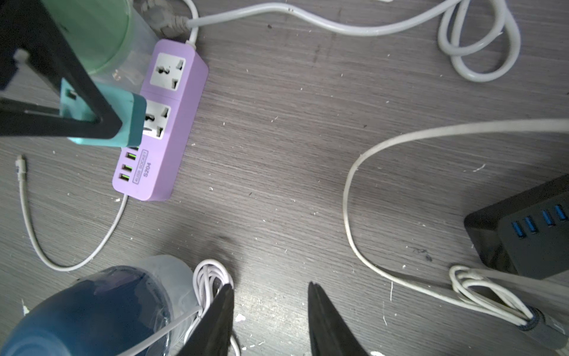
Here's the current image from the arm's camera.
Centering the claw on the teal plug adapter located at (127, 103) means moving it 10.9 cm left and 7.0 cm up.
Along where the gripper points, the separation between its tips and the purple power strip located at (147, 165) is 12.5 cm.
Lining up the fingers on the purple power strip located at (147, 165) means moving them 13.2 cm left and 0.9 cm up.
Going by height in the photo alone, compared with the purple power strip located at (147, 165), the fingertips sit lower.
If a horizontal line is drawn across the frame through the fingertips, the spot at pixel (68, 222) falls above it.
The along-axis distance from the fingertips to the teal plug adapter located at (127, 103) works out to 9.0 cm.
